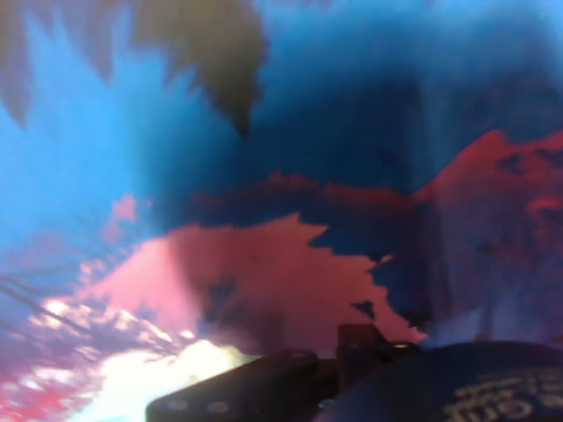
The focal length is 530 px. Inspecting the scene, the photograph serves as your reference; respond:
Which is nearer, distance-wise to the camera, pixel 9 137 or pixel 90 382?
pixel 9 137

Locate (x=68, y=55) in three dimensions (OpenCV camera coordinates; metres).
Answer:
(-0.084, -0.061, 0.209)

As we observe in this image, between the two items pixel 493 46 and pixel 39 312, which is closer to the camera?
pixel 493 46

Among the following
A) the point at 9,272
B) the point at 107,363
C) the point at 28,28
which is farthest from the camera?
the point at 107,363

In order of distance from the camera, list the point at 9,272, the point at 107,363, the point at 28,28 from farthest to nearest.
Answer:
1. the point at 107,363
2. the point at 9,272
3. the point at 28,28

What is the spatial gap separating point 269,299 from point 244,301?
0.47 inches

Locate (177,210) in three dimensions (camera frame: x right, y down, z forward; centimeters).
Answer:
(-4.6, 0.0, 23.6)

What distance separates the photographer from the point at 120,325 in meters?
0.255

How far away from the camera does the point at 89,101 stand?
216mm

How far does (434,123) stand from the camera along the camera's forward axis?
9.00 inches

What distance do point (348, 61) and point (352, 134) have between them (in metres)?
0.030

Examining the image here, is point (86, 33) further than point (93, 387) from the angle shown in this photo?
No

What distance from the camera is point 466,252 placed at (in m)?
0.252

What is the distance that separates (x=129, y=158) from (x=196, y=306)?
78 mm

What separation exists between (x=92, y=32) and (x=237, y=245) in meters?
0.108

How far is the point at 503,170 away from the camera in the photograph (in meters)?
0.239

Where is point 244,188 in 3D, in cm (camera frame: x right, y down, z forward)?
(-1.6, -1.0, 23.4)

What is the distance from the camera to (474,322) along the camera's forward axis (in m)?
0.266

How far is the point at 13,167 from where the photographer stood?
0.224 m

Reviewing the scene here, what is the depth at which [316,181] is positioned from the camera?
23.5 cm

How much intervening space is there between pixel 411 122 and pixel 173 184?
0.106 m

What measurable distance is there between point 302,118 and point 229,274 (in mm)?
80

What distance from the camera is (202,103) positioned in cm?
21.9
